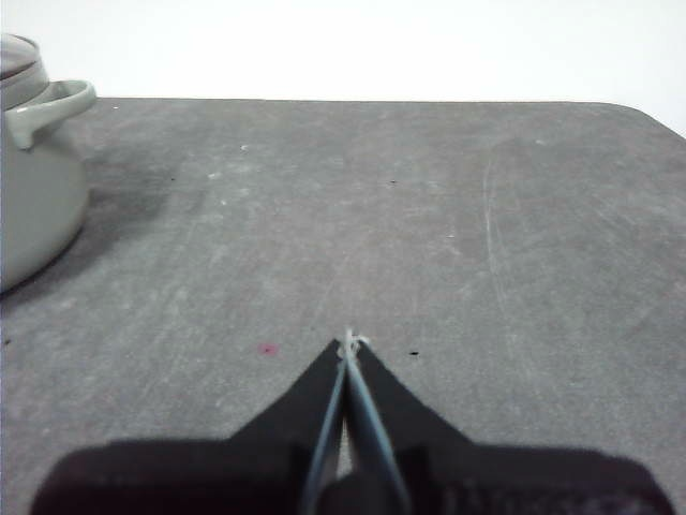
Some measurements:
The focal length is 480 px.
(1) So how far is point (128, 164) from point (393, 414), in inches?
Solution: 20 in
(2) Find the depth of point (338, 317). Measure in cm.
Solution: 32 cm
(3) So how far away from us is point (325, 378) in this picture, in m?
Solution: 0.10 m
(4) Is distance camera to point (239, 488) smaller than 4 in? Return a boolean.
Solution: True
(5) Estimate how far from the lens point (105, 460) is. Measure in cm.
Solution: 5 cm
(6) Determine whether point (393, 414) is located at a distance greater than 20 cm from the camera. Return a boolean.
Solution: False
